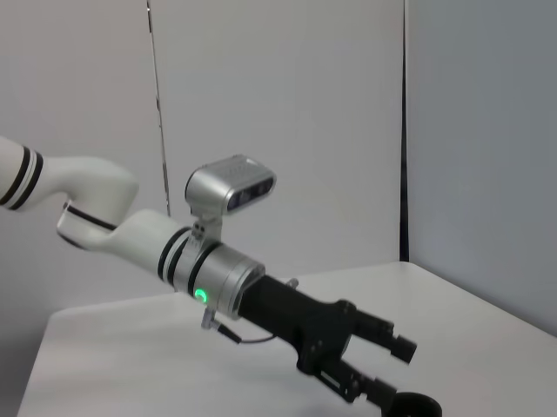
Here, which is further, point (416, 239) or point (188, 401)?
point (416, 239)

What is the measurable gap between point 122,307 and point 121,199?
1.084 feet

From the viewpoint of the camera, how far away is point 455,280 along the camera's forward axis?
0.840 meters

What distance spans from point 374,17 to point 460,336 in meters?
0.515

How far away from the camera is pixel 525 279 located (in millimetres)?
687

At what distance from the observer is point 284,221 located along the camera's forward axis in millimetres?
883

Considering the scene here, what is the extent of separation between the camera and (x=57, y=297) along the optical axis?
0.783 metres

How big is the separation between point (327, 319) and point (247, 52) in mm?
495

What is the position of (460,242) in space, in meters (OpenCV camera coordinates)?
(0.271, 0.051, 0.813)

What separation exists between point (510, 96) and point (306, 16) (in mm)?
330

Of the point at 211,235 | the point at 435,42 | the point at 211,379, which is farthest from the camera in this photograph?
the point at 435,42

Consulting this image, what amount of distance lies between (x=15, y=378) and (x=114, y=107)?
425 millimetres

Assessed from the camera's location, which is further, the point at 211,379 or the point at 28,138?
the point at 28,138

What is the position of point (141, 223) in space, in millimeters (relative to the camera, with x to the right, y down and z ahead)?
(-134, 13, 497)

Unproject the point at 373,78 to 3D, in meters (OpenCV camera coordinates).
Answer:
(0.149, -0.219, 0.880)

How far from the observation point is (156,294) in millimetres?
831

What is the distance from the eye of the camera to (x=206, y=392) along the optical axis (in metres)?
0.546

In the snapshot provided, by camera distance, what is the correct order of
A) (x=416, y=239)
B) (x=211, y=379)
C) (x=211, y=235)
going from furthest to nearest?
(x=416, y=239), (x=211, y=379), (x=211, y=235)

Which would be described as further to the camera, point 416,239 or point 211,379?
point 416,239

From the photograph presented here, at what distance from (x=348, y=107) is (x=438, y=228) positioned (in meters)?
0.248

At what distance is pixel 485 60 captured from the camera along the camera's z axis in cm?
70.6

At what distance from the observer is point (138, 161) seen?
2.574 ft

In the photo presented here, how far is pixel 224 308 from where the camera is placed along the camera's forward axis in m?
0.464
